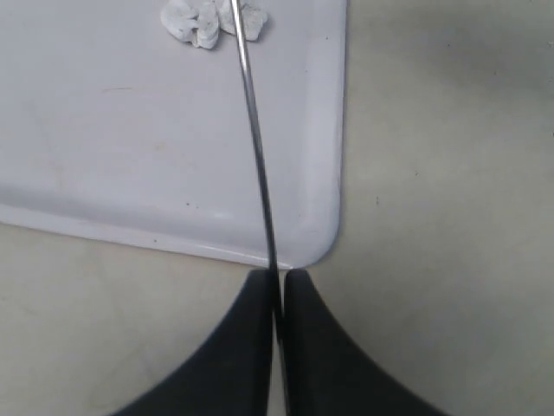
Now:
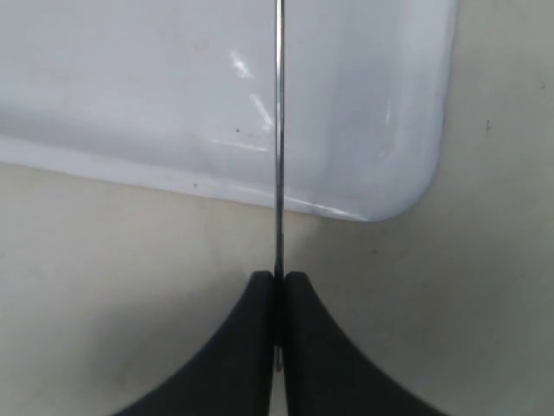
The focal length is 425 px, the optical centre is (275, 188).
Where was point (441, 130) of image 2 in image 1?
[342, 201]
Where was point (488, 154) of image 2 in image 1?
[379, 219]
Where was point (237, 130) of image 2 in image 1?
[187, 203]
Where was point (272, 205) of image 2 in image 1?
[214, 257]
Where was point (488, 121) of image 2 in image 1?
[376, 195]
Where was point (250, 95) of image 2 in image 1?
[197, 178]
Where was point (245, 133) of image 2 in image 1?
[193, 205]
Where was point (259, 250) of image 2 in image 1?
[205, 292]
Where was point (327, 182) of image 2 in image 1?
[257, 239]
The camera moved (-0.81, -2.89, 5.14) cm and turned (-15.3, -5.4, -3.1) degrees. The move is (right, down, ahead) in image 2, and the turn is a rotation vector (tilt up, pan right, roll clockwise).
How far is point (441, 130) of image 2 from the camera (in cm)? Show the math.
In image 1: (342, 201)
Lens distortion: small
Corrected for the turn = (342, 201) rotated by (15.3, 5.4, 3.1) degrees = (389, 90)
Parallax in x = 389 − 441 = -52 px
Pixels from centre = 389 − 275 = 114 px
Depth = (focal length × move right − pixels from centre × move ahead) ÷ parallax = (425 × (-0.81) − 114 × 5.14) ÷ (-52) = (-344.25 − 585.96) ÷ (-52) = -930.21 ÷ (-52) = 17.9 cm
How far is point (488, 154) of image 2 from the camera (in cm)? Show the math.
In image 1: (379, 219)
Lens distortion: small
Corrected for the turn = (379, 219) rotated by (15.3, 5.4, 3.1) degrees = (426, 111)
Parallax in x = 426 − 488 = -62 px
Pixels from centre = 426 − 275 = 151 px
Depth = (focal length × move right − pixels from centre × move ahead) ÷ parallax = (425 × (-0.81) − 151 × 5.14) ÷ (-62) = (-344.25 − 776.14) ÷ (-62) = -1120.39 ÷ (-62) = 18.1 cm
